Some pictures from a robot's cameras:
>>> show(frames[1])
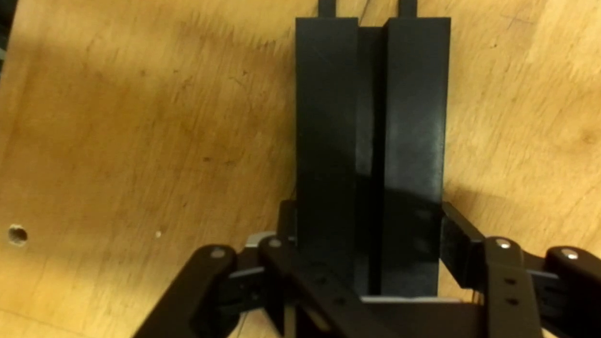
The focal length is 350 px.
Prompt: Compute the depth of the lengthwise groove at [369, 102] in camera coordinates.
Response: 15.8 cm

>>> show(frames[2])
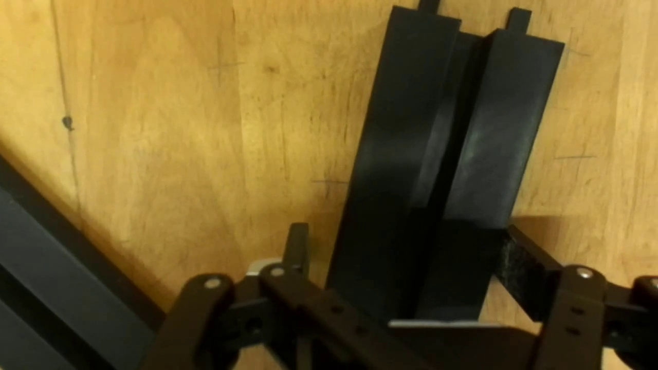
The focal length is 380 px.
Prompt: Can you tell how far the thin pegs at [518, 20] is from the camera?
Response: 14.8 cm

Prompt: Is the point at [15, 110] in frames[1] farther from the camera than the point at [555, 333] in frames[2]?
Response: yep

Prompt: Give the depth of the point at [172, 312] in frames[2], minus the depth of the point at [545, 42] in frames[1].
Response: -6.5 cm

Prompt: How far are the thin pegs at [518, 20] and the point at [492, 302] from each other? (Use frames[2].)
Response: 11.9 cm

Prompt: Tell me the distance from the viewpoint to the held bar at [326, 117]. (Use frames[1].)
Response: 14.8 cm

